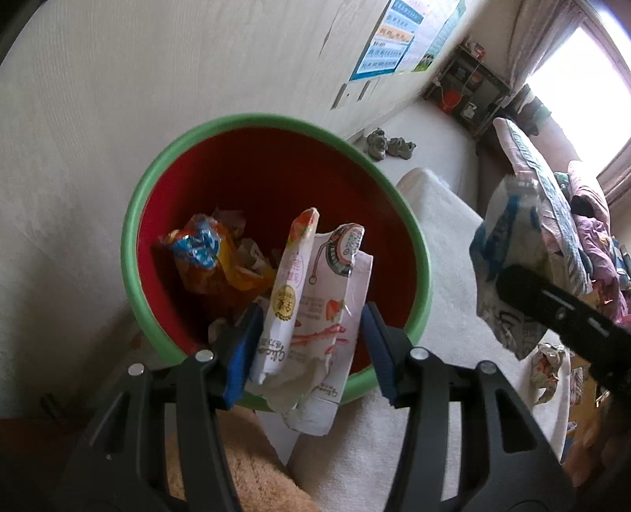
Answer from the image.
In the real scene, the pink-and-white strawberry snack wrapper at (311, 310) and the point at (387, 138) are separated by 119.9 centimetres, point to point.
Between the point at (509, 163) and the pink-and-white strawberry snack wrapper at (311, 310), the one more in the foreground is the pink-and-white strawberry snack wrapper at (311, 310).
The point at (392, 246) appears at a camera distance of 22.1 centimetres.
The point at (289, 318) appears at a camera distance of 9.7 centimetres.
